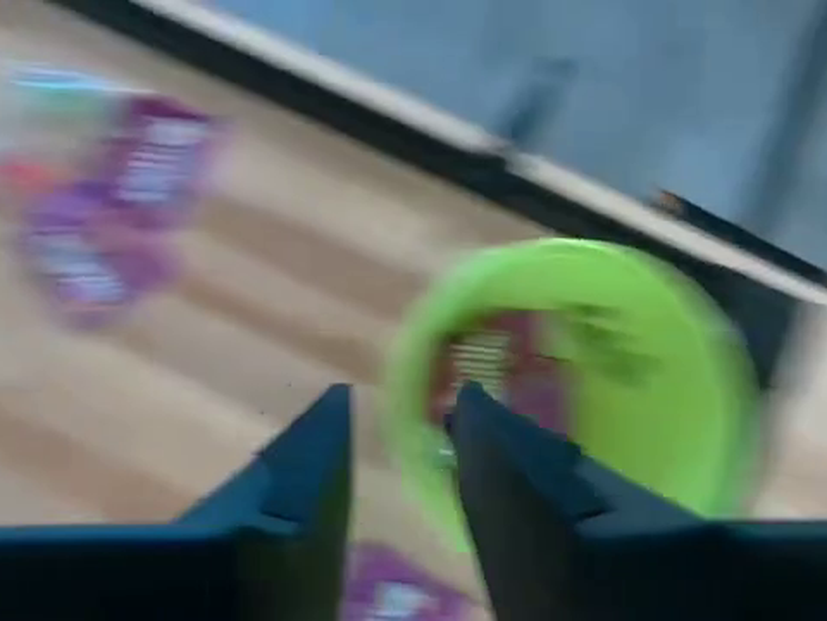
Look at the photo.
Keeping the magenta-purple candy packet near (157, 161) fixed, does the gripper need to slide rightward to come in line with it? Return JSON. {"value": false}
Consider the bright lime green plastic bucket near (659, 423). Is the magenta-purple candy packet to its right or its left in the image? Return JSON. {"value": "left"}
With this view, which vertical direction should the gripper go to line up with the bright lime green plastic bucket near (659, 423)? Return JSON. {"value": "down"}
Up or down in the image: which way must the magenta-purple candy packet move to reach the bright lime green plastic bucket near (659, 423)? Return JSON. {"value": "down"}
